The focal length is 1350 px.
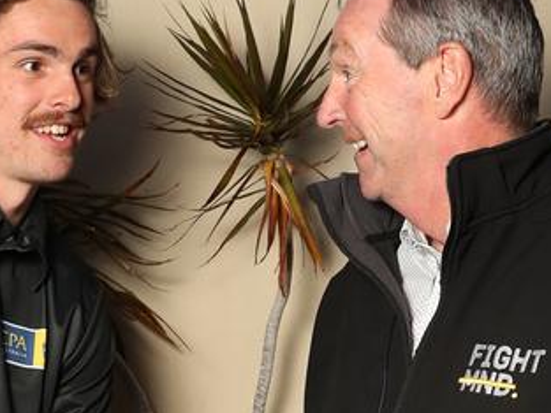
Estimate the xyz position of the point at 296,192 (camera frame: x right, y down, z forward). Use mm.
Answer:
(55, -37, 3504)

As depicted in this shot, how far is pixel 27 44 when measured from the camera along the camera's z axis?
270cm

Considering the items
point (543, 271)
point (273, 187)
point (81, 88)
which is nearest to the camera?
point (543, 271)

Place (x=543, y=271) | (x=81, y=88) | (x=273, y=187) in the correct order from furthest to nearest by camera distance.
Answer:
(x=273, y=187) → (x=81, y=88) → (x=543, y=271)

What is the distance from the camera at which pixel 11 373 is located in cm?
272

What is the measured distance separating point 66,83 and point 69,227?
794mm

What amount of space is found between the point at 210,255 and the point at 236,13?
2.14ft

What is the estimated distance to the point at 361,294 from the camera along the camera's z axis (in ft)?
8.23

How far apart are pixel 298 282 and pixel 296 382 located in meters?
0.27

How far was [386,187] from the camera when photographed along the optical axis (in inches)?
90.3

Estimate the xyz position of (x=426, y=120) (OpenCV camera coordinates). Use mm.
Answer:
(248, -142, 2221)

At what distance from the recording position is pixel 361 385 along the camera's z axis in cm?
235

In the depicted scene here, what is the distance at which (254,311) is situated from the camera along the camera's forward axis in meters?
3.60

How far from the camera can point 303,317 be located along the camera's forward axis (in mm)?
3578

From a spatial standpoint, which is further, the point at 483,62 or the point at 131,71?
the point at 131,71

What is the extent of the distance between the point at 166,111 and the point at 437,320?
1648 mm

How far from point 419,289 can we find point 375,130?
0.31m

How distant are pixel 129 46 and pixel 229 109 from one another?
1.05 feet

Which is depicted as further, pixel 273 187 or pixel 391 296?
pixel 273 187

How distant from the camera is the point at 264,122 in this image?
3.32 m

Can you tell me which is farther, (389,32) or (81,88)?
(81,88)

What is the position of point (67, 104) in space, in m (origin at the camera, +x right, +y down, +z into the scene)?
(-0.41, -0.20, 2.68)

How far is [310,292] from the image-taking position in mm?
3573
